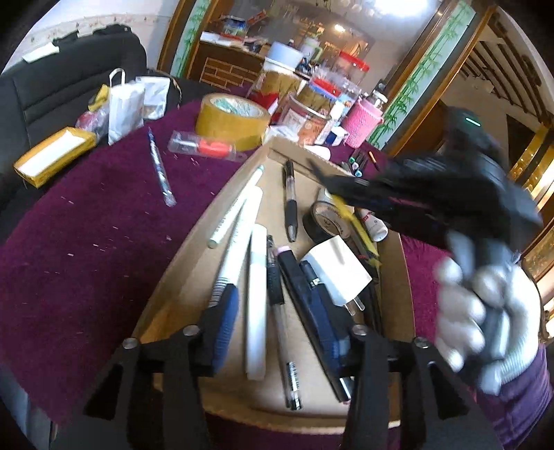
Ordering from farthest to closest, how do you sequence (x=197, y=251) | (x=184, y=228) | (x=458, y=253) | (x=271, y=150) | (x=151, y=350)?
(x=271, y=150)
(x=184, y=228)
(x=197, y=251)
(x=458, y=253)
(x=151, y=350)

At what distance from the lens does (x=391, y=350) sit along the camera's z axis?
2.62 inches

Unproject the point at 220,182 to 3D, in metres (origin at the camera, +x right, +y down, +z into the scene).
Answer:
(-0.062, -0.056, 0.229)

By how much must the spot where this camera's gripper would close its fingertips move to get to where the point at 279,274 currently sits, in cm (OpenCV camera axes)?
(0.4, -0.1, 4.2)

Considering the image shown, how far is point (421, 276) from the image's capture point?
301 mm

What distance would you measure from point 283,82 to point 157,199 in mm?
304

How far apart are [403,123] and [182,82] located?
1.458m

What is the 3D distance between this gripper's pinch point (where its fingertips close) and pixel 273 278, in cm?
3.7

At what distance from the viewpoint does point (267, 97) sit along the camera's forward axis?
33.7 centimetres

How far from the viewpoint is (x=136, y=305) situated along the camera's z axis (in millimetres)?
118

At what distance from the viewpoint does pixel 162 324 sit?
0.117m

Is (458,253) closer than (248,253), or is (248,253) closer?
(458,253)

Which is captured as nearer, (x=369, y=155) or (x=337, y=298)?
(x=337, y=298)

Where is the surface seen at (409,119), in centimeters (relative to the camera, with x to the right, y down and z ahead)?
(90.6, -76.4, 107.8)

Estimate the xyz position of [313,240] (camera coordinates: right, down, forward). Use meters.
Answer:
(0.040, 0.008, 0.225)

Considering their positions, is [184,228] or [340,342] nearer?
[340,342]

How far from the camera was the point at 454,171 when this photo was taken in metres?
0.084

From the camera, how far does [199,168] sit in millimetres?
231

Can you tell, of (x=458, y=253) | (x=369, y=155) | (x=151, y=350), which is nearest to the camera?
(x=151, y=350)

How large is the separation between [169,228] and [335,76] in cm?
49.1

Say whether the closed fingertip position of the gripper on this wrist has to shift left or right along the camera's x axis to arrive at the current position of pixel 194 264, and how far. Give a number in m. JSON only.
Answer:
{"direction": "left", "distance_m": 0.061}

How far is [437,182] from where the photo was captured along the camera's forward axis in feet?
0.321

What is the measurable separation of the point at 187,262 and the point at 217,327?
0.071 m

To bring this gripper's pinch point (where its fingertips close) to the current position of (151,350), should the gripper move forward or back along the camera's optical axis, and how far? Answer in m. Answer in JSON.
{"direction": "back", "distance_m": 0.064}

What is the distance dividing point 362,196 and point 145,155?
0.235 m

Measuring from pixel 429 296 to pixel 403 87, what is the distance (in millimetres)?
1404

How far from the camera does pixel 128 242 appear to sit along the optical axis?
0.142m
